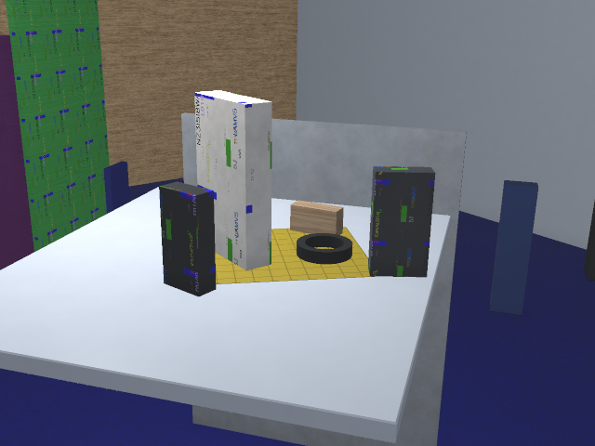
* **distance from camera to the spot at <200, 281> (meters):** 1.10
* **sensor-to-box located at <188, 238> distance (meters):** 1.09
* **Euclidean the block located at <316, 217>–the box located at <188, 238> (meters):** 0.38
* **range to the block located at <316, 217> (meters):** 1.40
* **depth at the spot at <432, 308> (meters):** 1.82
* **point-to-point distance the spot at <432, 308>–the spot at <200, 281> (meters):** 0.90
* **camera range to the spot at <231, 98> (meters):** 1.19
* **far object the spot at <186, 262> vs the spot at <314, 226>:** spot at <314, 226>
